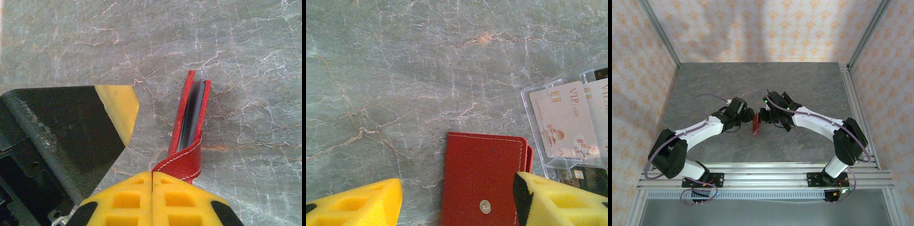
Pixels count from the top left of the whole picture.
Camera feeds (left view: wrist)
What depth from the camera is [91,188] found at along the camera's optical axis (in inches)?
3.45

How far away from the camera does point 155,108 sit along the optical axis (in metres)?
0.226

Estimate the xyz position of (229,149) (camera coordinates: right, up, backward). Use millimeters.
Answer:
(76, -37, -182)

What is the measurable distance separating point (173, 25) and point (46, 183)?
0.197 meters

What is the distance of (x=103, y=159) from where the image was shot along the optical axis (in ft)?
0.300

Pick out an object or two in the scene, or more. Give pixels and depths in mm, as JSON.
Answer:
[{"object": "card holder", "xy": [191, 127], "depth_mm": 186}]

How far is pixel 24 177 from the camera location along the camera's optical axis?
0.079 meters

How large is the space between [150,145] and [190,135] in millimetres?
66

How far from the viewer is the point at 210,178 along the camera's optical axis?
19.3cm

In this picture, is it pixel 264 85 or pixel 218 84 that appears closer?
pixel 264 85

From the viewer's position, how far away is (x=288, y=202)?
15.8cm

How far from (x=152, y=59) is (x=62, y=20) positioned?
212 millimetres

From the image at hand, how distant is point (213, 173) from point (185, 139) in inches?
1.87

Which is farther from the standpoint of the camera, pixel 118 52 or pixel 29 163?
pixel 118 52

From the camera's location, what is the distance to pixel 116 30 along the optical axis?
0.257 m

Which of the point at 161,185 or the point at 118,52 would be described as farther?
the point at 118,52

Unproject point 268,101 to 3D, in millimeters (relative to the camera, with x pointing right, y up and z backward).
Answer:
(103, 9, -163)

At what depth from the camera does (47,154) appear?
78mm
